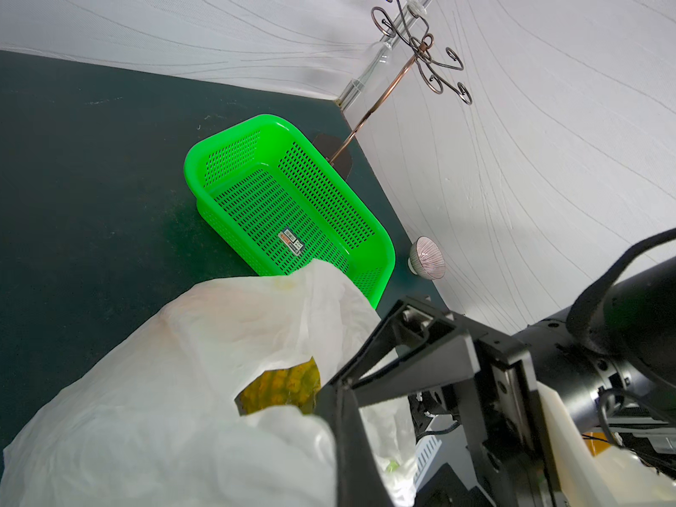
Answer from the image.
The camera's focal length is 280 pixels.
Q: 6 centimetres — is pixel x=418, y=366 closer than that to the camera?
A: No.
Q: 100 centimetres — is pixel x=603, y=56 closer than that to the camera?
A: Yes.
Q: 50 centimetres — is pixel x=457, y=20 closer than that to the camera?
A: No.
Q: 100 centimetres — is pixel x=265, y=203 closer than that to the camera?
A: Yes.
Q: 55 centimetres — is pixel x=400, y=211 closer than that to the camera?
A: No.
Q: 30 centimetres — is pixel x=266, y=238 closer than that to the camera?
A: No.
